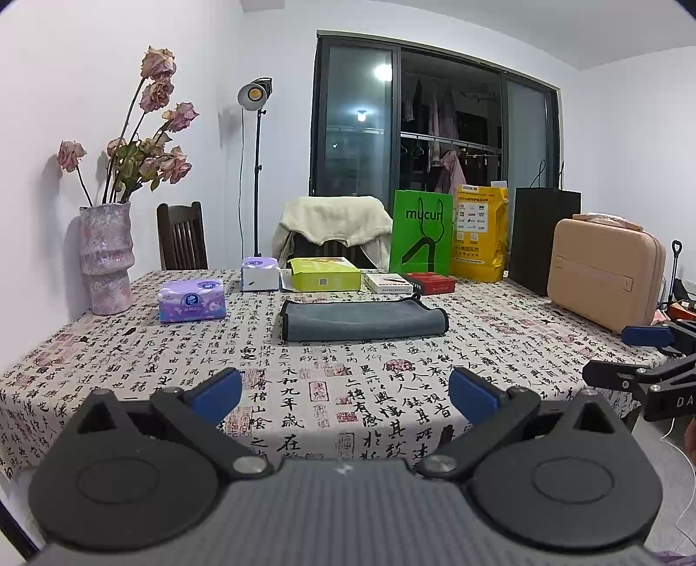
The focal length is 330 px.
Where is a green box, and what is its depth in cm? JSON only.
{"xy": [324, 273], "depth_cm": 79.9}
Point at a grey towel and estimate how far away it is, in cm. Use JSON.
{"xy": [363, 321], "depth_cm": 55.3}
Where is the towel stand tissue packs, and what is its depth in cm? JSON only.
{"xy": [192, 299], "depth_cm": 56.2}
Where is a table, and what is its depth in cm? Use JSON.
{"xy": [131, 383], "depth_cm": 35.3}
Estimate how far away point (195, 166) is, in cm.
138.3
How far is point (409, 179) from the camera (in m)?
3.358
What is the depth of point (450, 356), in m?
0.484
